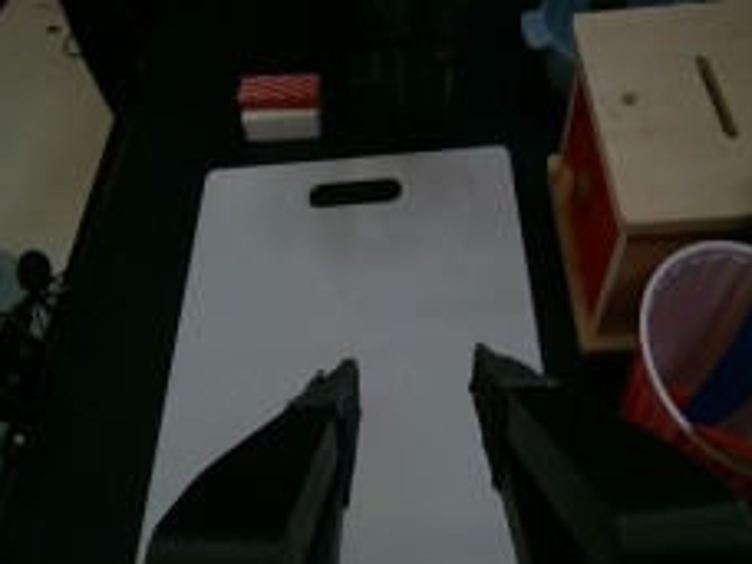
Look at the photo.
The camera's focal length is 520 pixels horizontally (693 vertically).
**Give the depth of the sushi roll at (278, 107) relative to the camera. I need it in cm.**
47.5 centimetres

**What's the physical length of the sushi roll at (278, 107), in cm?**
7.4 centimetres

